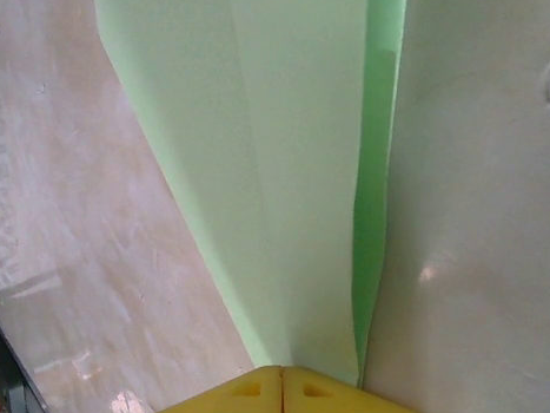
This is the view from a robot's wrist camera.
Q1. which one closer to camera, the point at (85,182) or the point at (391,104)?
A1. That would be the point at (391,104).

Q2. Report the depth value at the point at (42,391). Roughly is fine.
A2. It's about 26 cm away.

Q3. Tell me the distance from the viewpoint to the point at (483,202). Roughly is fine.
A3. It's 6 cm away.

Q4. How much distance separates the camera from the point at (353,388)? Roughly is fine.
A4. About 8 cm from the camera.

Q5. What's the as-the-crow-flies distance from the point at (391,104) to the point at (85,182)? Roughly is fine.
A5. Looks like 13 cm.

